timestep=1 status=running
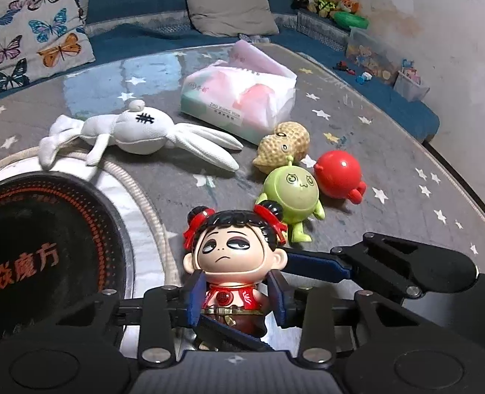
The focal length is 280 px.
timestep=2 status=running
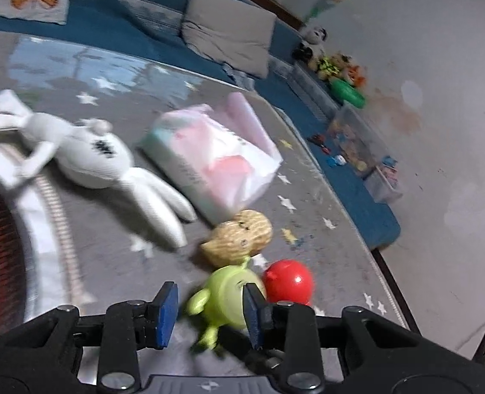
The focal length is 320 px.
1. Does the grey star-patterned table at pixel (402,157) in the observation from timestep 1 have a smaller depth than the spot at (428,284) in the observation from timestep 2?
yes
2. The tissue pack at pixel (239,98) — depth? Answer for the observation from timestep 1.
about 28.5cm
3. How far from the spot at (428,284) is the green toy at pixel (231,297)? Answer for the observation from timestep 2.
about 192.8cm
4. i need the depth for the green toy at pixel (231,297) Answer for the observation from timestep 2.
about 21.3cm
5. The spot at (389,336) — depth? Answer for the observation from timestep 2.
about 8.0cm
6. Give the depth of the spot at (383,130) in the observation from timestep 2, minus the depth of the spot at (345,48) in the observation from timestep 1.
27.1cm
